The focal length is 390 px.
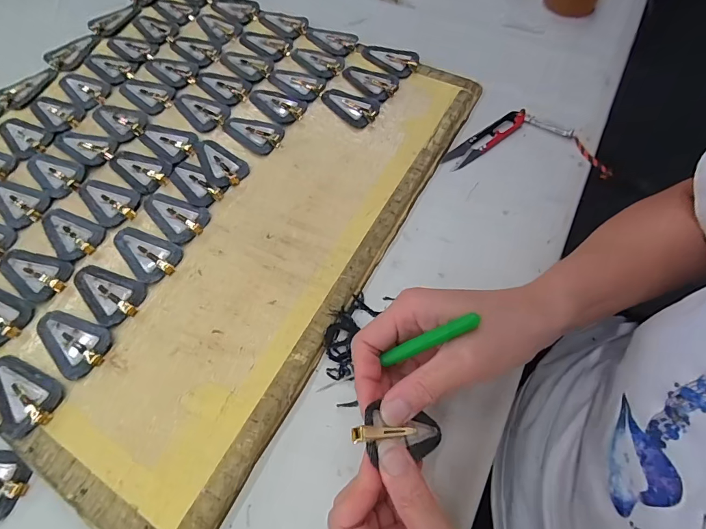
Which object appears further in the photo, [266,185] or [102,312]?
[266,185]

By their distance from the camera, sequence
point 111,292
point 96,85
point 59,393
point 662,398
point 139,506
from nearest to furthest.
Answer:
point 662,398 < point 139,506 < point 59,393 < point 111,292 < point 96,85

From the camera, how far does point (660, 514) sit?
0.207 m

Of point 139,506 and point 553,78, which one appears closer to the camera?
point 139,506

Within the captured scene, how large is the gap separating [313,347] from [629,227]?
0.264m

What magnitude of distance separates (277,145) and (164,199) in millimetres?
122

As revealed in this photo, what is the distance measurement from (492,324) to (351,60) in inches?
14.59

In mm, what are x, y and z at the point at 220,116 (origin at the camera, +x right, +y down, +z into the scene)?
(-141, -157, 417)

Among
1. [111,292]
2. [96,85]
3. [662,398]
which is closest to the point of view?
[662,398]

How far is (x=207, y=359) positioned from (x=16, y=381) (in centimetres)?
14.1

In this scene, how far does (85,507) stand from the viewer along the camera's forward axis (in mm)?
258

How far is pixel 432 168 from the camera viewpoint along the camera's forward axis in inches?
15.40

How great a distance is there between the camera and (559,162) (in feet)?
1.318

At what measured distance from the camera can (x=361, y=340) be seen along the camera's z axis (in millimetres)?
246

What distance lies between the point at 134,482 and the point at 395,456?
0.182 metres

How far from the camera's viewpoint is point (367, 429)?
21.8cm

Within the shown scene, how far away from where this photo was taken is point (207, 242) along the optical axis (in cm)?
35.0

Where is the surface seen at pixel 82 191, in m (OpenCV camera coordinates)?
(-0.260, -0.070, 0.378)

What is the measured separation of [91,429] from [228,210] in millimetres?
202

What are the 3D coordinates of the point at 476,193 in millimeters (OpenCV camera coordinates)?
(121, -70, 383)

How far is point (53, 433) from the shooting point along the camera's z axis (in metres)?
0.279

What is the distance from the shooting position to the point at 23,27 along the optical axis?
51.7 cm

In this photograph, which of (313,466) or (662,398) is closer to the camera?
(662,398)
